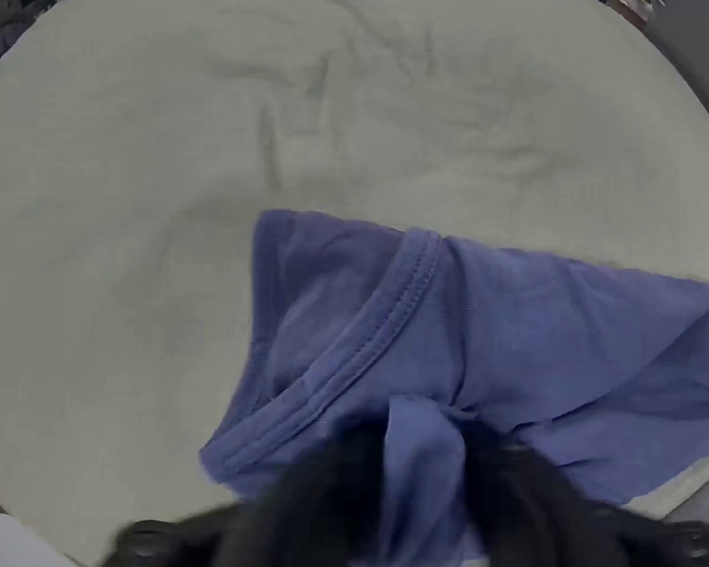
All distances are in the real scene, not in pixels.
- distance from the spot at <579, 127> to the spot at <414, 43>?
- ~17.0cm
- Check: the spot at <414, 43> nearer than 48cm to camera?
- yes
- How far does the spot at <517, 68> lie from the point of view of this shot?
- ~22.6cm
